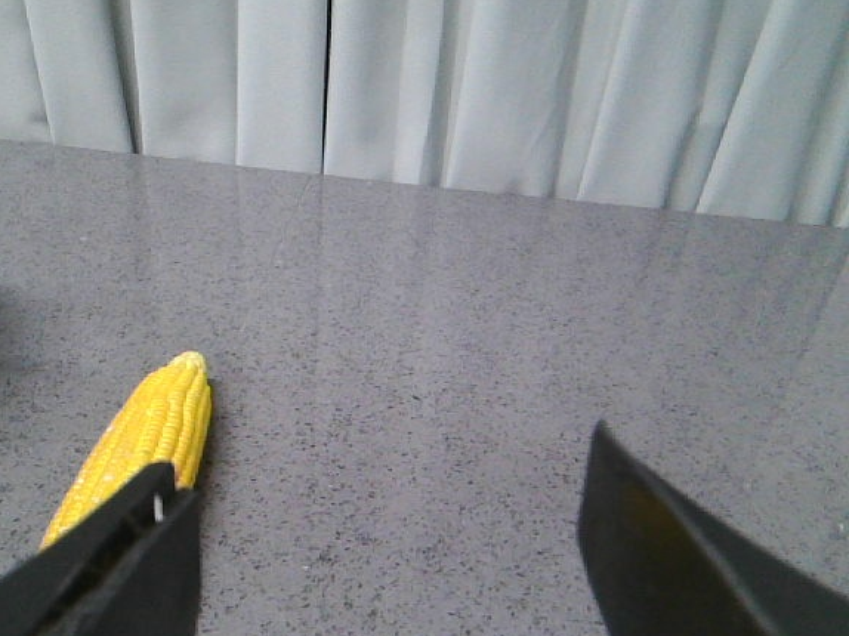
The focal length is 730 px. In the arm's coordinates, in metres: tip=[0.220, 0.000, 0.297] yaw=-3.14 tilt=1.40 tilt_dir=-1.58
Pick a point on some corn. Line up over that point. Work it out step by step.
Corn: pixel (160, 425)
Where the gripper would land: below the image
Error right in the image ≈ -0.099 m
Error up in the image ≈ 0.188 m
Image right, in the arm's axes = (cos(yaw), sin(yaw)) = (cos(-3.14), sin(-3.14)) = (-1.000, -0.002)
Image up, in the arm's axes = (-sin(yaw), cos(yaw)) = (0.002, -1.000)
Move = error right · image right + error up · image up = -0.099 · (-1.000, -0.002) + 0.188 · (0.002, -1.000) = (0.099, -0.188) m
Goal = tip + move = (0.220, 0.000) + (0.099, -0.188) = (0.319, -0.188) m
Distance to move = √(0.099² + (-0.188)²) = 0.212 m
Lined up before moving (within 0.02 m)? 0.212 ≥ 0.02, so no
